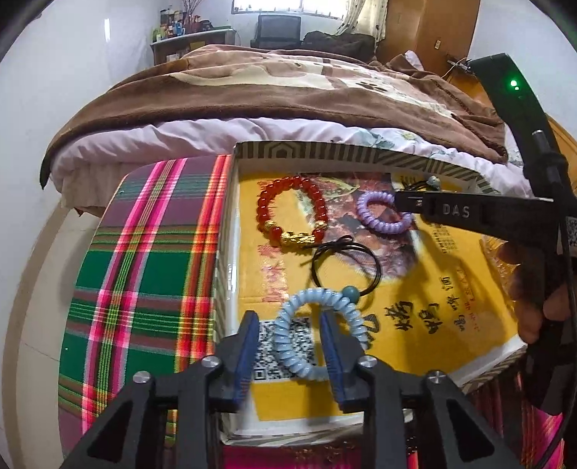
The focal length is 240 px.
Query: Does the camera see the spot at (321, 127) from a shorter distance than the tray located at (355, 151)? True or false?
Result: false
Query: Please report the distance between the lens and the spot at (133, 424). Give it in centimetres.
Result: About 4.0 centimetres.
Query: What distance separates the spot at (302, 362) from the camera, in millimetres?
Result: About 115 millimetres from the camera.
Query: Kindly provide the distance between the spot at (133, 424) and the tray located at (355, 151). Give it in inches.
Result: Around 10.3 inches, point to point.
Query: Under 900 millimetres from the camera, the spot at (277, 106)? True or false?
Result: true
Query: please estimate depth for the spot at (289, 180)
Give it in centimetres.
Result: Its depth is about 21.6 centimetres.
